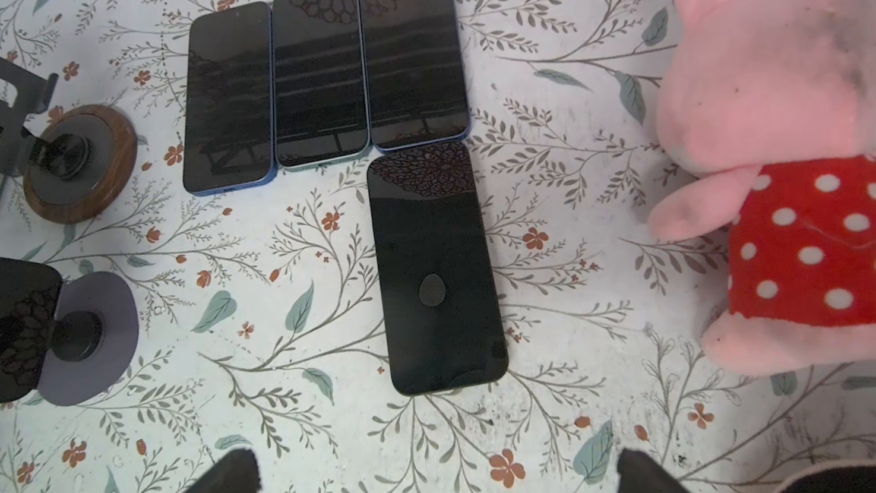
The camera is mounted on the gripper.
**Question:** Sharing only one half of the picture, left or right, which half would mostly show the pink plush toy?
**Answer:** Right.

**Question:** Does hugging the right side of the frame give less or more clearance from the pink plush toy than hugging the left side?
**Answer:** Less.

**Question:** When rendering a z-buffer whose values increase with distance from the camera, which has the larger value, the pink plush toy or the phone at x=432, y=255?
**Answer:** The phone.

